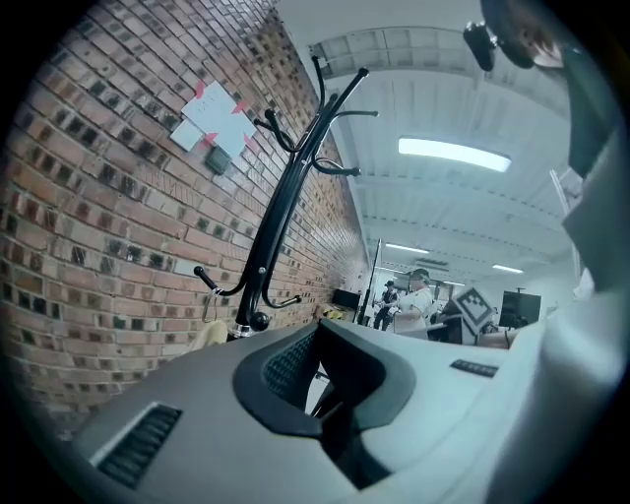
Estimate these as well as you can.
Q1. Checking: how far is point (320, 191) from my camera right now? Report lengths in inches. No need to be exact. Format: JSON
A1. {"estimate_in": 51}

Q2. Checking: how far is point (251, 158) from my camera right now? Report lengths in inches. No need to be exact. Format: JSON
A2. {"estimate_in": 24}

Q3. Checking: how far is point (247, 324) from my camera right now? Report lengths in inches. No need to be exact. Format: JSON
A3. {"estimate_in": 10}

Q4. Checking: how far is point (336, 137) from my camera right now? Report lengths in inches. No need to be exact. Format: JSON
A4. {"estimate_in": 52}

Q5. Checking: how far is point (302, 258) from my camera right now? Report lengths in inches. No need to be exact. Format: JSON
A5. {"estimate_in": 49}

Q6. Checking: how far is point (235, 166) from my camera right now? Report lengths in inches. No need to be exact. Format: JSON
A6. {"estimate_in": 22}

